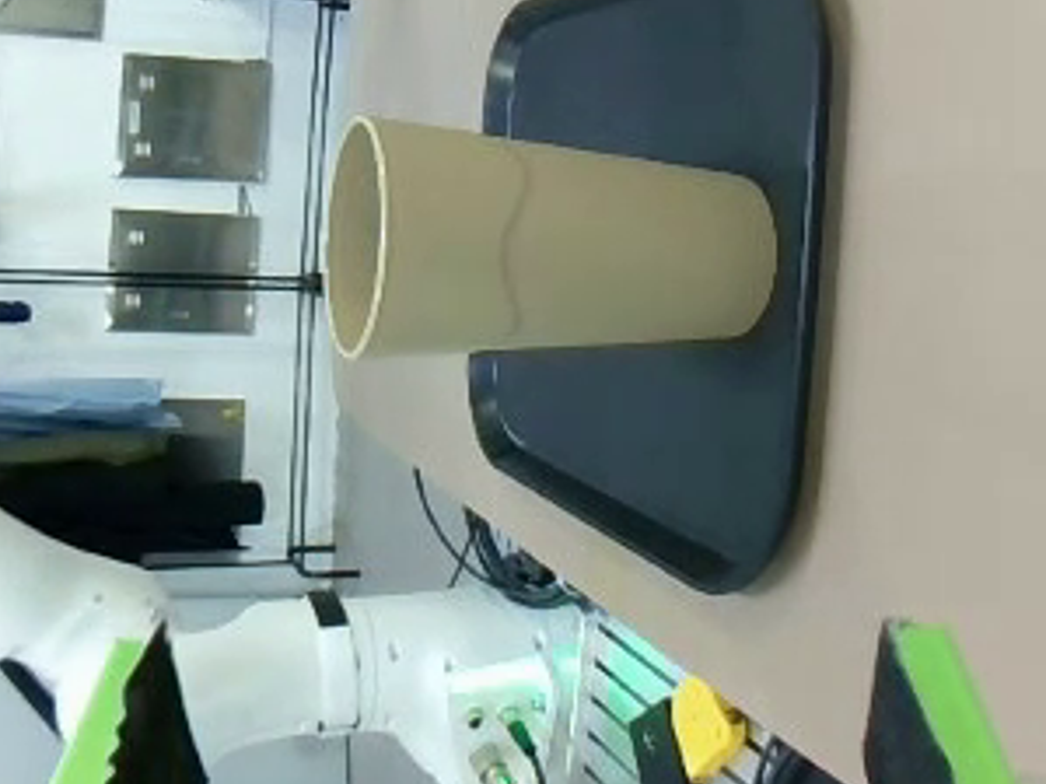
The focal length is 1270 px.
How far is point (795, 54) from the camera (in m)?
0.464
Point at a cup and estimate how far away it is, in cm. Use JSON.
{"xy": [470, 239], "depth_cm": 42.1}
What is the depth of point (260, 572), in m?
4.184
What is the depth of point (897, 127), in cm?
41.3
